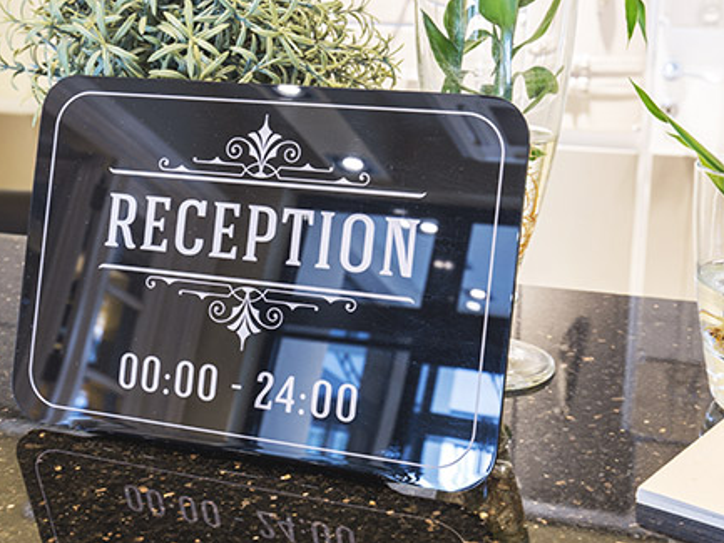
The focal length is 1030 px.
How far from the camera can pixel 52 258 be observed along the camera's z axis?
63 centimetres

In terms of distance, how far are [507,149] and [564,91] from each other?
0.46ft

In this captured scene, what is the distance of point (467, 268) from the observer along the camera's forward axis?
0.57m

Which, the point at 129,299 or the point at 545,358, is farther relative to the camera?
the point at 545,358

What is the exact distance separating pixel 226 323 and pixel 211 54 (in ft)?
0.56

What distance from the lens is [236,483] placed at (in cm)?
57

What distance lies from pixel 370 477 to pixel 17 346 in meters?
0.24

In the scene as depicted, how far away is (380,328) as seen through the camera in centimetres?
58

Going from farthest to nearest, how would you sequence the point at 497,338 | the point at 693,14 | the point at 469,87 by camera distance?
the point at 693,14 > the point at 469,87 > the point at 497,338

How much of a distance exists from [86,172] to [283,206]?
0.13 m

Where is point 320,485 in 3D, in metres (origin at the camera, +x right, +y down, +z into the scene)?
(-0.02, 0.12, 0.57)

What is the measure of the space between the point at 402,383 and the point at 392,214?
0.10m

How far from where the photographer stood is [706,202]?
0.64m

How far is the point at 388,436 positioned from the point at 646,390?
0.25m

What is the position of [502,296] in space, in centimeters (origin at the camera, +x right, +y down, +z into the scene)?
(8, 1, 56)

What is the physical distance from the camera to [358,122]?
60cm

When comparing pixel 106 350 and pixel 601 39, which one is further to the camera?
pixel 601 39

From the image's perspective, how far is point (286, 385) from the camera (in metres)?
0.59

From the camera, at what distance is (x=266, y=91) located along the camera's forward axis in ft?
2.03

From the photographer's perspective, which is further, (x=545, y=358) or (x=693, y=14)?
(x=693, y=14)

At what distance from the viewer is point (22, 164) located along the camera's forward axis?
361cm

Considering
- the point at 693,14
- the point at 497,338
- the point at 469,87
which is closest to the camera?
the point at 497,338

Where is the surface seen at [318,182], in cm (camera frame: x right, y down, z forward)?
(-3, -5, 60)
